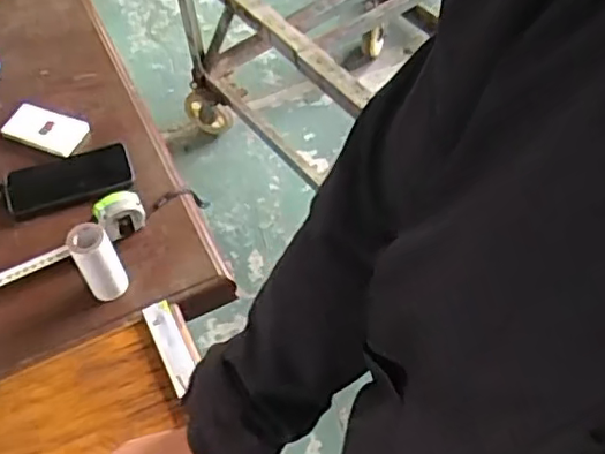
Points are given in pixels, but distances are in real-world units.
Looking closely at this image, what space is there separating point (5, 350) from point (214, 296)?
0.241m

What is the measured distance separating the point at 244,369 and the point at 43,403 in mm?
332

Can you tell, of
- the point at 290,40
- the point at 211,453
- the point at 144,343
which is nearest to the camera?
the point at 211,453

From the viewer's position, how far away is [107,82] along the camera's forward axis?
3.364ft

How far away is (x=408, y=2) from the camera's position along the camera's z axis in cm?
143.0

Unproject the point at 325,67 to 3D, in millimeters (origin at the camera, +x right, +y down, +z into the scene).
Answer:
(42, -294, 1307)

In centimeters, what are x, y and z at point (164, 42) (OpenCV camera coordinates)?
(-42.6, -57.0, 219.2)

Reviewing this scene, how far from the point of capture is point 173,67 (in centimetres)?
211.0

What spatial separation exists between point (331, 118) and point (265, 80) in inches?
8.57

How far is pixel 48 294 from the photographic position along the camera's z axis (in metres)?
0.828

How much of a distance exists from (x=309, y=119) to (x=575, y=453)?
1.784 meters

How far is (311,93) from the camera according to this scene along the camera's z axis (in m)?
2.018

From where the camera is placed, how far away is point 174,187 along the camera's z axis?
904 mm

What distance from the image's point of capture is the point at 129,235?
33.70 inches

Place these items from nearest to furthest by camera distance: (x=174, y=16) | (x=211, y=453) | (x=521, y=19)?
1. (x=521, y=19)
2. (x=211, y=453)
3. (x=174, y=16)

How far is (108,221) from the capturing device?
827mm

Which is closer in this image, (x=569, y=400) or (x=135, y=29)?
(x=569, y=400)

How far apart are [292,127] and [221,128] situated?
0.640ft

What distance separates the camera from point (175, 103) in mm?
2039

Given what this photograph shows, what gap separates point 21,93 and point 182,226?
347 millimetres

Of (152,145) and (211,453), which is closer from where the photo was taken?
(211,453)

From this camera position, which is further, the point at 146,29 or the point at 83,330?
the point at 146,29

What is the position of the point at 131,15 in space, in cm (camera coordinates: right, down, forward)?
(-54.9, -68.0, 229.1)
